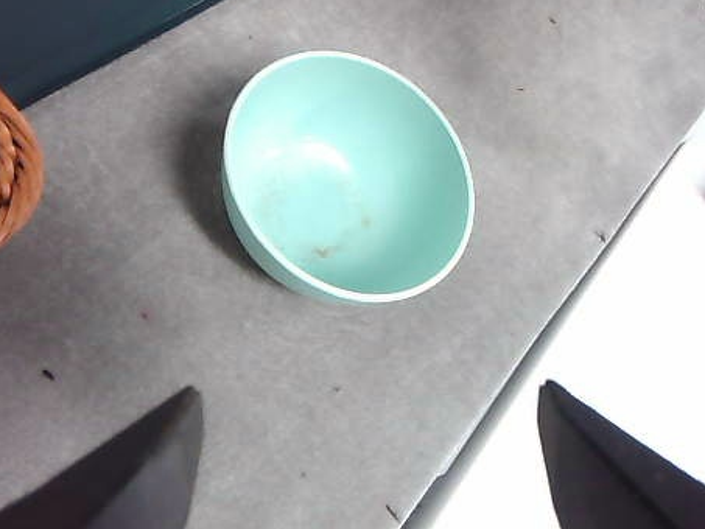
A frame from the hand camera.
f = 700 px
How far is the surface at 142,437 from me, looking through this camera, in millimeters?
Close to 103 mm.
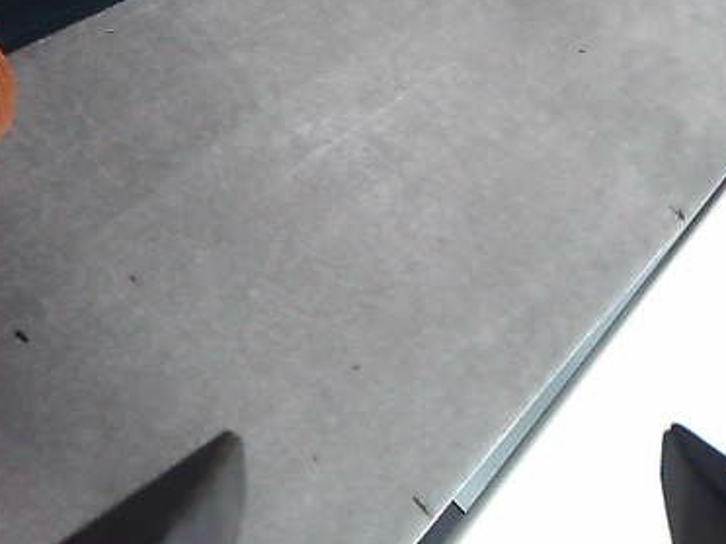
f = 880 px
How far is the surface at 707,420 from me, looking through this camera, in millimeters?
Close to 408 mm.
